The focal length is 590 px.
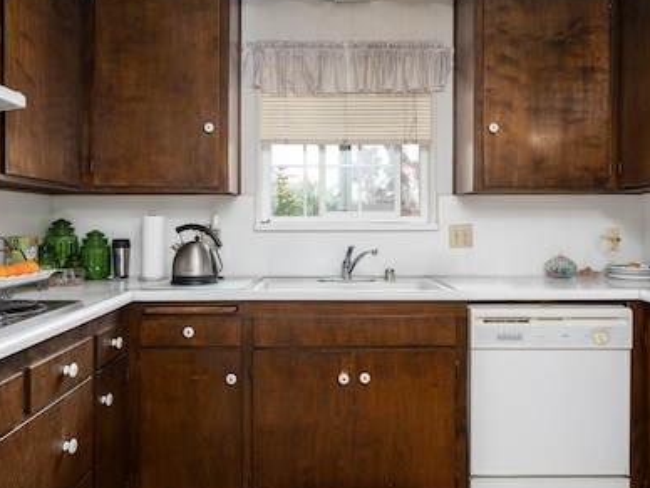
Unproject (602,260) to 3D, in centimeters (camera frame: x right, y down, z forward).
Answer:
(135, 8, 304)

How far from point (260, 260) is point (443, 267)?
0.91m

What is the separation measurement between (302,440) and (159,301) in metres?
0.79

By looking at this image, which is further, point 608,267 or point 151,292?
point 608,267

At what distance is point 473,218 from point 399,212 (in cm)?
36

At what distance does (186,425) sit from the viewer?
90.5 inches

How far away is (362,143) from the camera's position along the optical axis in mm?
2971

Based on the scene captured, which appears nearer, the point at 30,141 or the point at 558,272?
the point at 30,141

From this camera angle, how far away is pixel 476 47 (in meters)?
2.67

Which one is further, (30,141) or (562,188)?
(562,188)

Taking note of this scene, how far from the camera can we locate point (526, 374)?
7.86ft

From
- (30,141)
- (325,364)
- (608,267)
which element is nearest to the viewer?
(30,141)

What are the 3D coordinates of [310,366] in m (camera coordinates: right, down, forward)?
(-0.06, 0.48, 2.34)

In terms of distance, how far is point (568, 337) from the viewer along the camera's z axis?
240 centimetres

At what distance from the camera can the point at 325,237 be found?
2951mm

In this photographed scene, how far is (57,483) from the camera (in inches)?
63.2

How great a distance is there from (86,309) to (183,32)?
1.35 metres

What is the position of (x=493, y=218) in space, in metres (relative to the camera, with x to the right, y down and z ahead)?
(0.83, -0.13, 3.02)

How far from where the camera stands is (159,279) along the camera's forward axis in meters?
2.65

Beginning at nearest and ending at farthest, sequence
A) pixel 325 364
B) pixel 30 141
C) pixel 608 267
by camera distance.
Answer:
1. pixel 30 141
2. pixel 325 364
3. pixel 608 267

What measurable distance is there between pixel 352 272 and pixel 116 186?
1.20 meters

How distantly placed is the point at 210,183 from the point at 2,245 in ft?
2.98

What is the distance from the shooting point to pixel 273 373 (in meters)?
2.33
